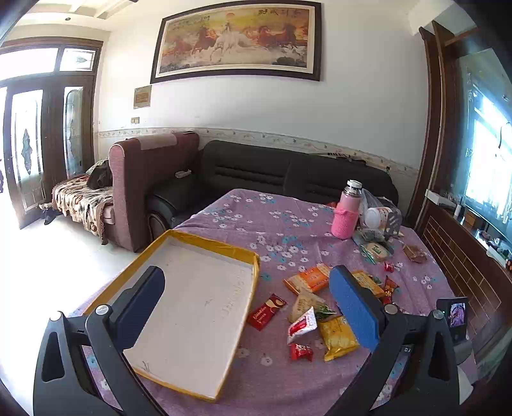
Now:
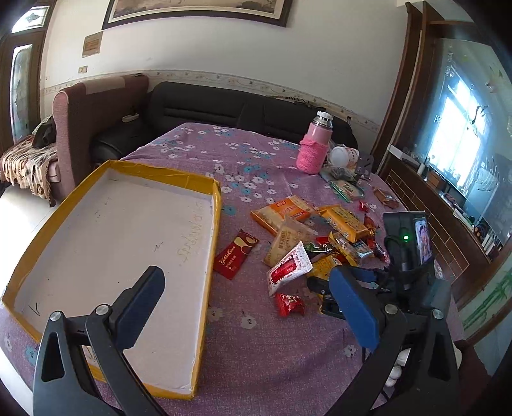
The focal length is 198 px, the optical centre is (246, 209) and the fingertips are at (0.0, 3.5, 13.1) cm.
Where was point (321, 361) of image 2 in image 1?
[316, 395]
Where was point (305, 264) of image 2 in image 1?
[313, 323]
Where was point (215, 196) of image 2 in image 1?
[255, 266]
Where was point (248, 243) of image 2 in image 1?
[277, 304]
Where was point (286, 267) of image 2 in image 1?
[300, 325]
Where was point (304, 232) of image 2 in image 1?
[314, 300]
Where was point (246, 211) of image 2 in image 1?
[280, 278]
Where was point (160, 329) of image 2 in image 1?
[201, 359]
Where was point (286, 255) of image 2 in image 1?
[301, 316]
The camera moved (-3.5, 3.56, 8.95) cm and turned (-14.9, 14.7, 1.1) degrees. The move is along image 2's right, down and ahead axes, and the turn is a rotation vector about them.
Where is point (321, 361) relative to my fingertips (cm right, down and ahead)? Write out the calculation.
Match in image 1: (316, 395)
Lens distortion: too large to triangulate
Estimated depth ≈ 16.3 cm
Right of the camera ≈ 8.6 cm
Down from the camera ≈ 17.2 cm
From the fingertips = (right, down, depth) − fingertips = (8.6, 17.2, 16.3) − (0.0, 3.5, 13.1) = (8.6, 13.7, 3.2) cm
If I closed now, would that point be between the fingertips? no
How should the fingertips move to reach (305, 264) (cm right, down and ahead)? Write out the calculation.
Match in image 1: (313, 323)
Lens distortion: too large to triangulate
Estimated depth ≈ 20.6 cm
Right of the camera ≈ 6.6 cm
Down from the camera ≈ 6.1 cm
From the fingertips = (right, down, depth) − fingertips = (6.6, 6.1, 20.6) − (0.0, 3.5, 13.1) = (6.6, 2.6, 7.5) cm
If I closed now, would that point be between the fingertips? no
